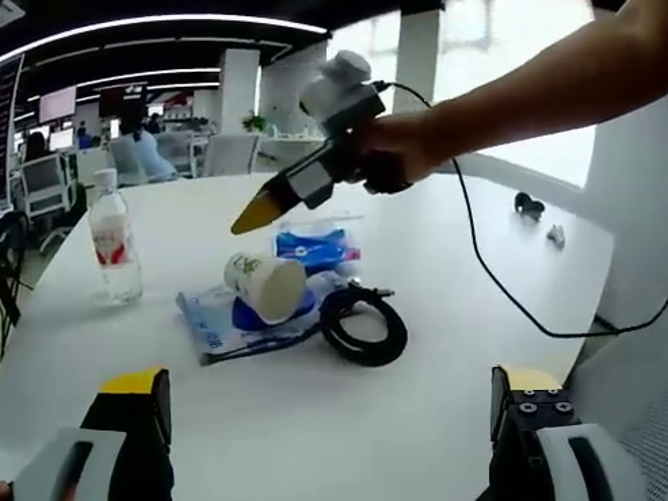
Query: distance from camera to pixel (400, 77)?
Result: 297.7cm
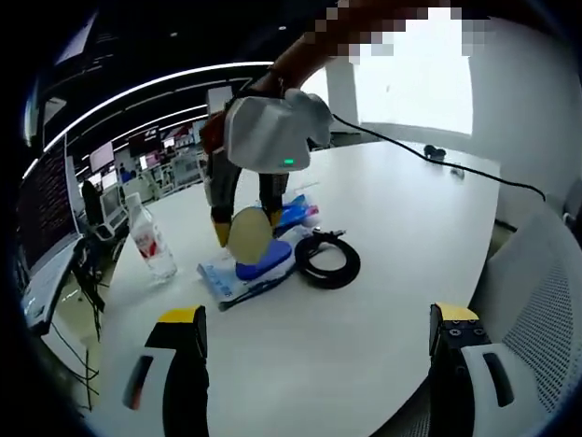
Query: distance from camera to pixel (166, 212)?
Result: 70.1cm
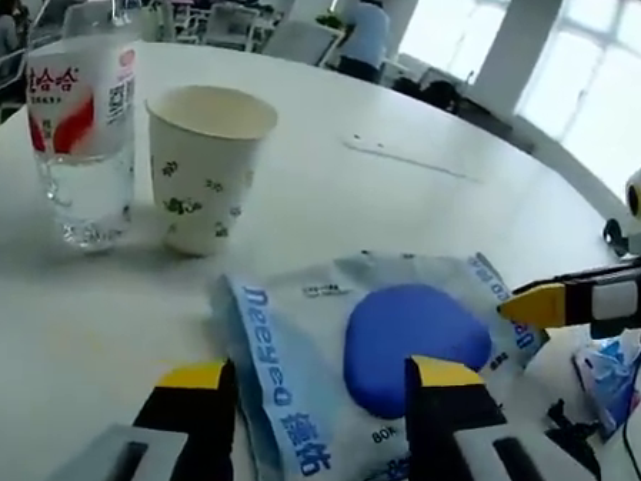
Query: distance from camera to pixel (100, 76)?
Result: 8.4cm
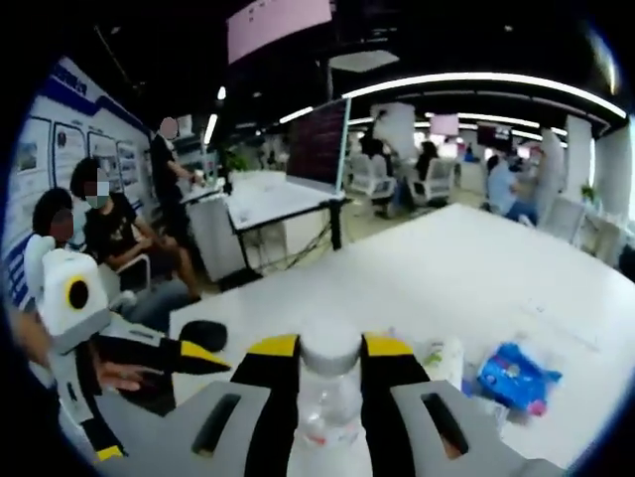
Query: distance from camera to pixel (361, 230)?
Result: 259.3cm
